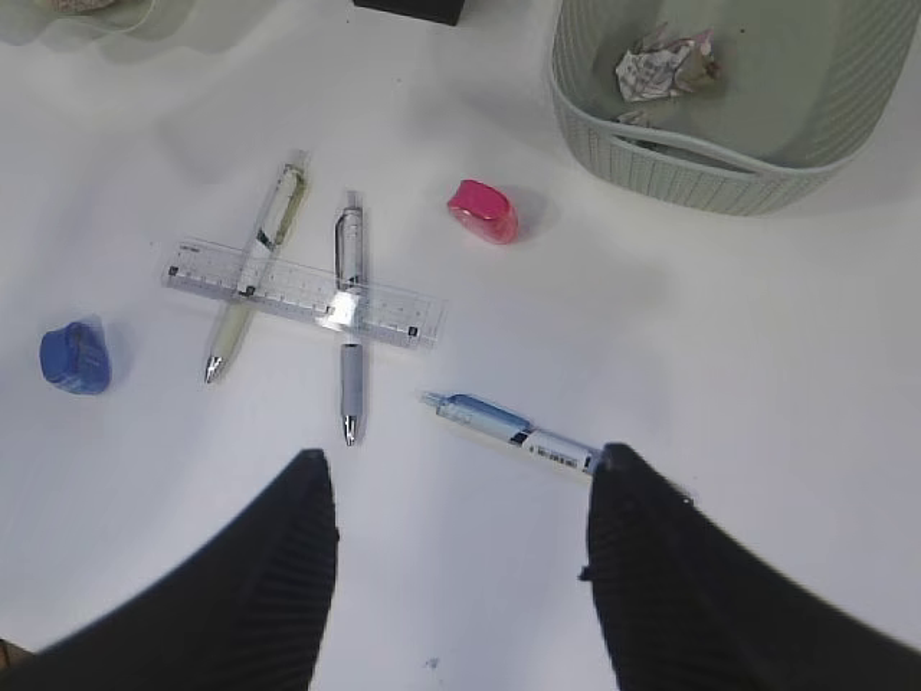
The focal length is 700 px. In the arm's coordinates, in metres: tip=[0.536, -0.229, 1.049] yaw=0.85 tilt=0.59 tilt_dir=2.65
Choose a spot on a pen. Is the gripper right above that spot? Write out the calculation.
Pen: pixel (521, 436)
Going straight down, the gripper lands at: (523, 436)
Offset right in the image ≈ -0.001 m
Offset up in the image ≈ 0.000 m
Image right, in the arm's axes = (cos(yaw), sin(yaw)) = (cos(0.85), sin(0.85)) = (0.660, 0.751)
Image up, in the arm's axes = (-sin(yaw), cos(yaw)) = (-0.751, 0.660)
Move = offset right × image right + offset up × image up = -0.001 × (0.660, 0.751) + 0.000 × (-0.751, 0.660) = (-0.001, -0.001) m
New position = tip + move = (0.536, -0.229) + (-0.001, -0.001) = (0.535, -0.230) m
Distance to move = √((-0.001)² + (-0.001)²) = 0.001 m
Lined up (within 0.02 m)? 0.001 < 0.02, so yes
